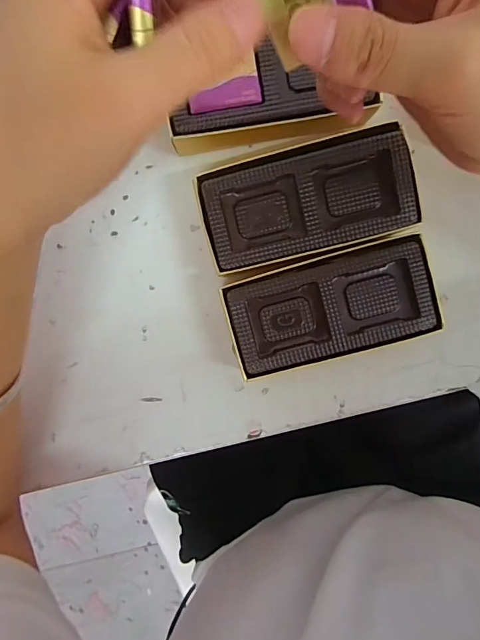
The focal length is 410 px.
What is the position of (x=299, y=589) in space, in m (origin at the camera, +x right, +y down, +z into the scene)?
(0.036, 0.161, 0.246)

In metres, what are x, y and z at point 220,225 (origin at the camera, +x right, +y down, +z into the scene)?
(-0.011, -0.051, 0.225)

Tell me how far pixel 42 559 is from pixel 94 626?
0.224 m

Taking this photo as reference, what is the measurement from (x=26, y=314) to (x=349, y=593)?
234mm

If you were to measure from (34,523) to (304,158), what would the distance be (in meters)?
1.160

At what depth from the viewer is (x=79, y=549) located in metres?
1.055

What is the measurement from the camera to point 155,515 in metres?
0.584

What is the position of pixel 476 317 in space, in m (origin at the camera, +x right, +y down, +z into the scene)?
(0.148, -0.001, 0.257)

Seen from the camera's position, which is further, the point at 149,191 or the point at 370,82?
the point at 149,191

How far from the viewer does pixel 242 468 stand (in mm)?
437

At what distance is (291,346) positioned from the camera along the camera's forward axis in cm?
23.5

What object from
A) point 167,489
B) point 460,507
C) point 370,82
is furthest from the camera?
point 167,489

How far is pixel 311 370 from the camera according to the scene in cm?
26.1

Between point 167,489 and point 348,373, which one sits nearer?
point 348,373

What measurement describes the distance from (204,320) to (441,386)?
0.156 metres

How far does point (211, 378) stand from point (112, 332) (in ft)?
0.227

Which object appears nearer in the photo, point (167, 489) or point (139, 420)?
point (139, 420)

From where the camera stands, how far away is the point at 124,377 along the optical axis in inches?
10.30

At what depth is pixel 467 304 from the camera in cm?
25.5

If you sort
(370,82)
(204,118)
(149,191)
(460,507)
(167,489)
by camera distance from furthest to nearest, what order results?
(167,489)
(460,507)
(149,191)
(204,118)
(370,82)

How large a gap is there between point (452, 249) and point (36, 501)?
3.715 feet

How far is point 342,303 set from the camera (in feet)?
0.770

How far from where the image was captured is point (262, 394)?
263mm
